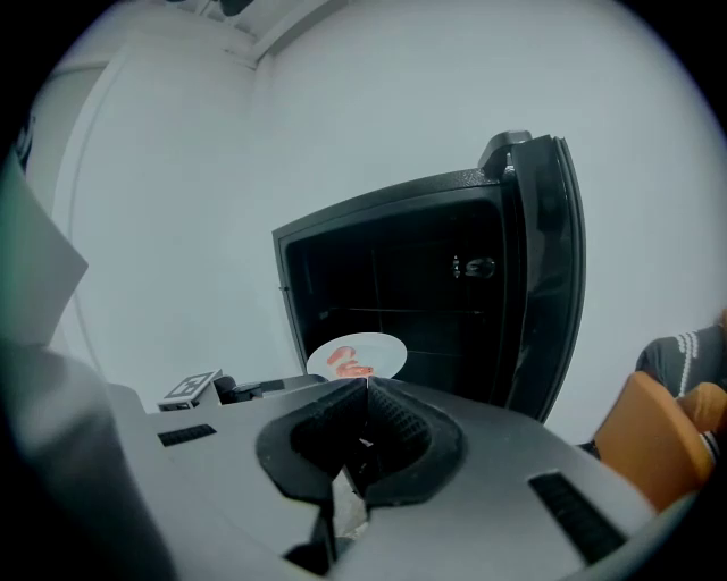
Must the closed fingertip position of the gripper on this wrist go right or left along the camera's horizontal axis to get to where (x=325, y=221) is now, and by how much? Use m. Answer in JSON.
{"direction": "left", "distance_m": 0.051}

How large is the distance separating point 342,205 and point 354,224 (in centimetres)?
3.2

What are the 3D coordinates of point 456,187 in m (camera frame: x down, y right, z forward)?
(-0.106, 0.094, 0.150)

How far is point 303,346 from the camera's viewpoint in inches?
12.84

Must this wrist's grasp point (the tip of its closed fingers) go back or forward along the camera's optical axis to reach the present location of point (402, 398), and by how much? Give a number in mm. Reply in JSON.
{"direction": "back", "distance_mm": 29}

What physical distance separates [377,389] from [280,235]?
0.997 ft

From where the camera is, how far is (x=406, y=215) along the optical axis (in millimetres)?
186

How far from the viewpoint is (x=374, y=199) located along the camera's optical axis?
0.195 m

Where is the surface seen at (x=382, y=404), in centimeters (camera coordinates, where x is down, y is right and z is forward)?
(6.5, 1.0, 8.7)

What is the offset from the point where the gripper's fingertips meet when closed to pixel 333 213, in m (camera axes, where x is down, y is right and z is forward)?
(-0.160, -0.038, 0.120)

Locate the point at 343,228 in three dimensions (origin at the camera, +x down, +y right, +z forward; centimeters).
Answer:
(-8.6, -3.0, 23.1)

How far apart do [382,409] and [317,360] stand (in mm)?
191

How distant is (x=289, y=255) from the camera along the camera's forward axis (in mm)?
298

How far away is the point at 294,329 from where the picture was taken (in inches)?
12.80

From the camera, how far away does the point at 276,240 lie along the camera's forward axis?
29.8cm

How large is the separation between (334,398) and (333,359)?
18.7 centimetres

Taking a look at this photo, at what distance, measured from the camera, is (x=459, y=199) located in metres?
0.152

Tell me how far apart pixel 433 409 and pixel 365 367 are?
0.592ft

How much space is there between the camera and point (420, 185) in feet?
0.547

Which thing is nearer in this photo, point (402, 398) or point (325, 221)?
point (402, 398)

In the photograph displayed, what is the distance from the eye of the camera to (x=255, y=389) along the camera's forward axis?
0.155 m

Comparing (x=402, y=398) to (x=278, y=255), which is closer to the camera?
(x=402, y=398)

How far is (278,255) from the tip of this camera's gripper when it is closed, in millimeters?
279
